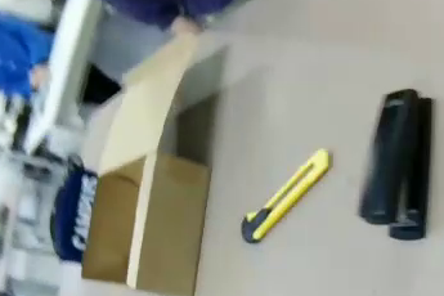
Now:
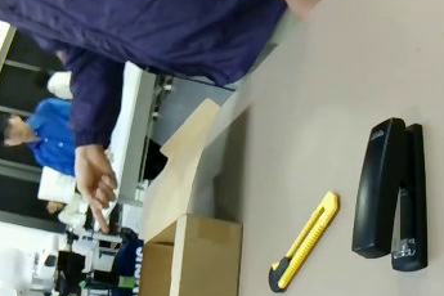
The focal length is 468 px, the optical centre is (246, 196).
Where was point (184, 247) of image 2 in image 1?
[152, 187]
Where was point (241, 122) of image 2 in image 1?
[217, 61]
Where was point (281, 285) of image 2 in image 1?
[256, 236]
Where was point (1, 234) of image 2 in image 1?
out of view
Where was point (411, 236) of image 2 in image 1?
[412, 206]
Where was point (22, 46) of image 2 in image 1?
out of view
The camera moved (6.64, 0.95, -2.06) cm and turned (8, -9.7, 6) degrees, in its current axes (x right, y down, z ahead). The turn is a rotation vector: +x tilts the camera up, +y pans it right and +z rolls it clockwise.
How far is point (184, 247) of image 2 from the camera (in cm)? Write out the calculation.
Match in image 1: (152, 187)
Lens distortion: small
With the camera's turn undone = (152, 187) rotated by (-8, 9.7, -6) degrees = (235, 258)
Disparity in x = 235 - 184 = 51 px
Pixels from centre = 235 - 246 = -11 px
Depth = (focal length * move right - pixels from centre * move ahead) / disparity = (468 * 6.64 - (-11) * (-2.06)) / 51 = (3107.52 - 22.66) / 51 = 3084.86 / 51 = 60.5 cm
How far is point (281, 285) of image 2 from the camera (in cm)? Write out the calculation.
Match in image 1: (256, 236)
Lens distortion: small
With the camera's turn undone = (256, 236) rotated by (-8, 9.7, -6) degrees = (345, 299)
Disparity in x = 345 - 281 = 64 px
Pixels from centre = 345 - 246 = 99 px
Depth = (focal length * move right - pixels from centre * move ahead) / disparity = (468 * 6.64 - 99 * (-2.06)) / 64 = (3107.52 - (-203.94)) / 64 = 3311.46 / 64 = 51.7 cm
